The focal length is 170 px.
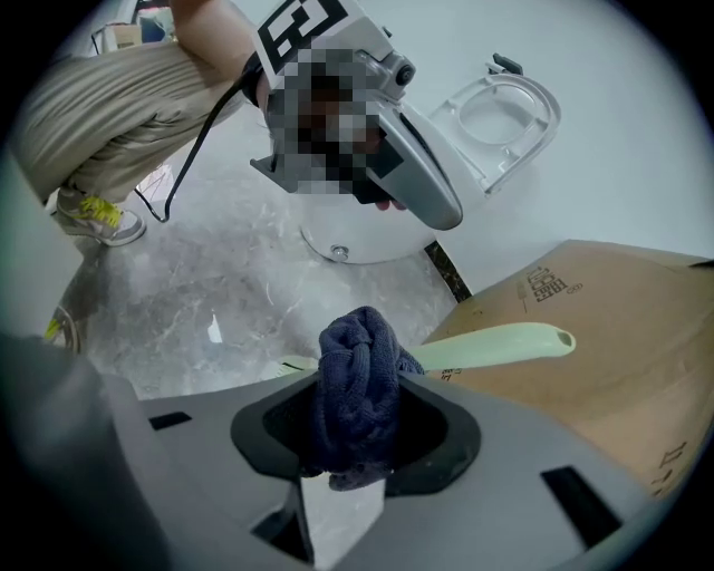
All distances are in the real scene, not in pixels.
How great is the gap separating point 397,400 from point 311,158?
0.170 meters

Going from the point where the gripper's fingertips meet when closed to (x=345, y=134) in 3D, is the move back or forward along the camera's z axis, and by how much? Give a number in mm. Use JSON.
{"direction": "back", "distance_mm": 25}

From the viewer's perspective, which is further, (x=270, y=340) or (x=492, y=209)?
(x=492, y=209)

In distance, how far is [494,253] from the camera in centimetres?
68.5

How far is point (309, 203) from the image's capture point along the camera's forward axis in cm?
37.1

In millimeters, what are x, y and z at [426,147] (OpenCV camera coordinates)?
(52, -107, 102)

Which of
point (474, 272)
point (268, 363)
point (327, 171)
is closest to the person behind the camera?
point (327, 171)

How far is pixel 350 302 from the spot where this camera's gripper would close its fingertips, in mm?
381

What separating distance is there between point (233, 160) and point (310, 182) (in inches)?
29.54

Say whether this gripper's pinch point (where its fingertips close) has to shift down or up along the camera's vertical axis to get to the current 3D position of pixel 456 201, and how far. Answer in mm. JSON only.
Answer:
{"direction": "up", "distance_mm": 110}

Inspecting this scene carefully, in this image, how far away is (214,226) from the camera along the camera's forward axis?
0.356m

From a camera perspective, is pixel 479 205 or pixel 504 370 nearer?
pixel 504 370

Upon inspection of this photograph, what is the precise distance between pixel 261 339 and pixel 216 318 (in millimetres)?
103

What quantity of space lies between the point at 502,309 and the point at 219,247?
2.447 ft

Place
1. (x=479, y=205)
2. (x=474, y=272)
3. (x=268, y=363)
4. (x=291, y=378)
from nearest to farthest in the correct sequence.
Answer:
(x=291, y=378) < (x=268, y=363) < (x=479, y=205) < (x=474, y=272)

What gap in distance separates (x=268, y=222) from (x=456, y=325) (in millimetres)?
689

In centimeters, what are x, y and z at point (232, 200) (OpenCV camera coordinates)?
(-39.7, -27.4, 42.2)

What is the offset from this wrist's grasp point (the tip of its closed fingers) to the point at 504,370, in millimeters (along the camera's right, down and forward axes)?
(214, 66, 73)

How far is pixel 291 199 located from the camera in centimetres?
56.5

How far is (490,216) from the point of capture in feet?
2.132

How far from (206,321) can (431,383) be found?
0.390 m

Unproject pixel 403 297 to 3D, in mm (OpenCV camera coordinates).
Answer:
(171, 40, 634)

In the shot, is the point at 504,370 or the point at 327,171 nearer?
the point at 327,171

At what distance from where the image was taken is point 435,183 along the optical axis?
0.084 m

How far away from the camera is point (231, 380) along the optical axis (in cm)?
24.5

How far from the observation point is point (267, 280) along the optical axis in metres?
0.381

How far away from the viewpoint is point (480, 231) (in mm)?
706
